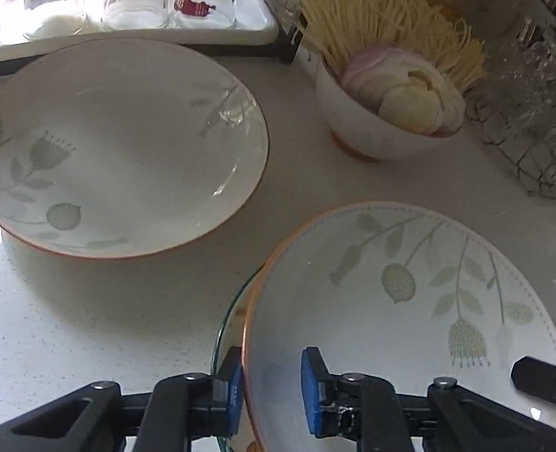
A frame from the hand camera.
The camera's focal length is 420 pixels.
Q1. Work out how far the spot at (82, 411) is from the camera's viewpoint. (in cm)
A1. Approximately 8.0 cm.

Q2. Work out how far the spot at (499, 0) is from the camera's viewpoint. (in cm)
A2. Approximately 42.8 cm.

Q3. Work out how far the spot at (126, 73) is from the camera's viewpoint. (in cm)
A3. Approximately 27.0 cm.

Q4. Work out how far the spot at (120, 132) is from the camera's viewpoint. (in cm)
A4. Approximately 26.8 cm.

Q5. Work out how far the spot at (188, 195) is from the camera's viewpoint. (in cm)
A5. Approximately 25.7 cm.

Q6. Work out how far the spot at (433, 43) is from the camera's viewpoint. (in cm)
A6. Approximately 28.1 cm.

